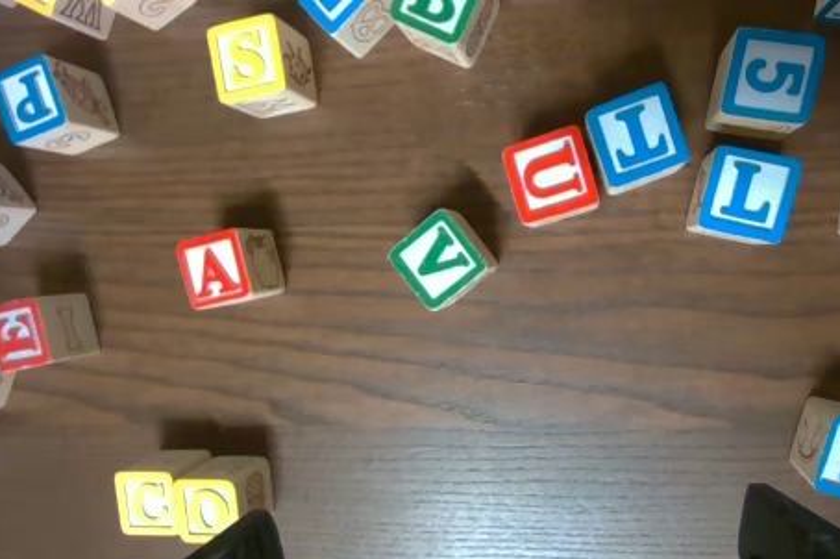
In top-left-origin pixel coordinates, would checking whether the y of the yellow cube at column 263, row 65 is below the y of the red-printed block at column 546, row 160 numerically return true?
yes
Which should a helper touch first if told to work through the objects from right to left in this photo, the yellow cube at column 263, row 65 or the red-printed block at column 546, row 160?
the red-printed block
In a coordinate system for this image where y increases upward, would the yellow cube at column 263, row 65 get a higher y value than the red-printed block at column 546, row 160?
yes
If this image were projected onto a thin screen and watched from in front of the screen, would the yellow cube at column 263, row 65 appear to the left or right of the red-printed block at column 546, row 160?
left
